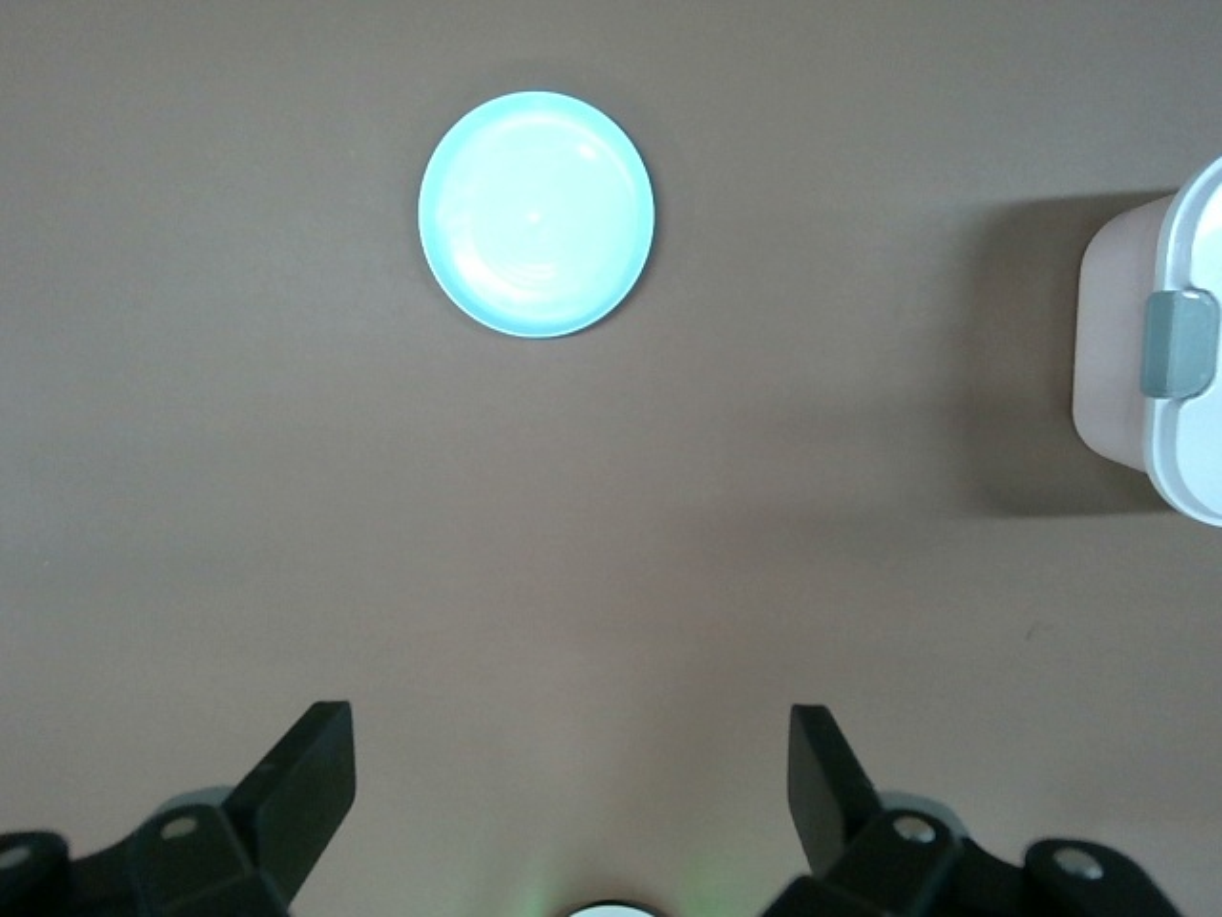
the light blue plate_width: 19 centimeters
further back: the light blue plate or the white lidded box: the light blue plate
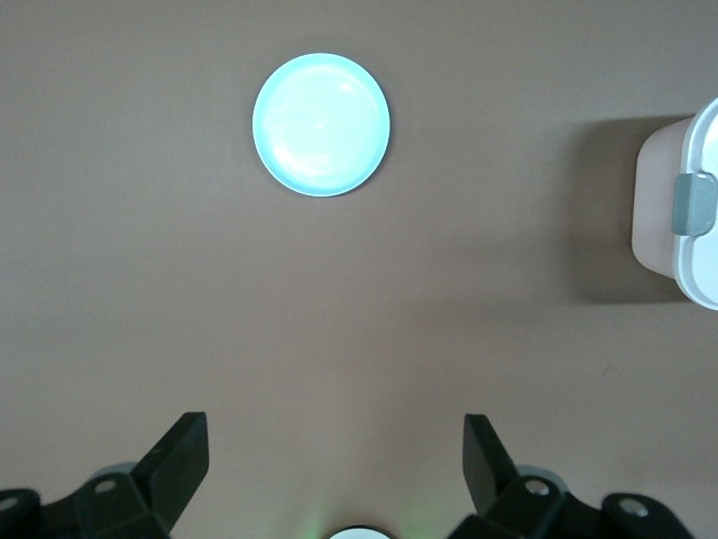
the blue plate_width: 19 centimeters
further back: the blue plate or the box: the blue plate
